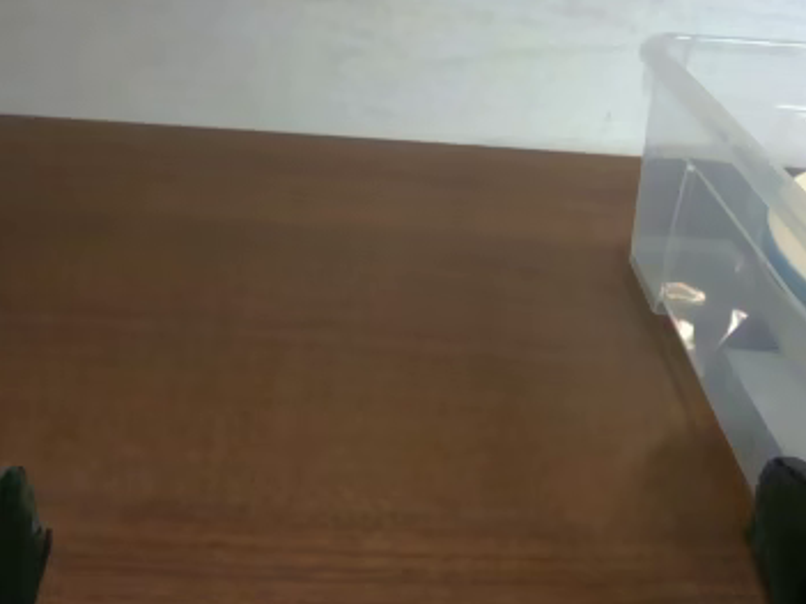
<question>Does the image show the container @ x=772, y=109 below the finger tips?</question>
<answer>No</answer>
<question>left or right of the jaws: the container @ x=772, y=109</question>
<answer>Right</answer>
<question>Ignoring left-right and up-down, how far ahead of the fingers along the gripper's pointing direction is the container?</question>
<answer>About 13.7 inches</answer>
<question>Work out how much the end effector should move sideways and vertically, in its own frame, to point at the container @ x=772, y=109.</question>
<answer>8.4 inches to the right, then 1.9 inches down</answer>
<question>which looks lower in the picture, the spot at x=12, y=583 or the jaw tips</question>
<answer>The spot at x=12, y=583</answer>
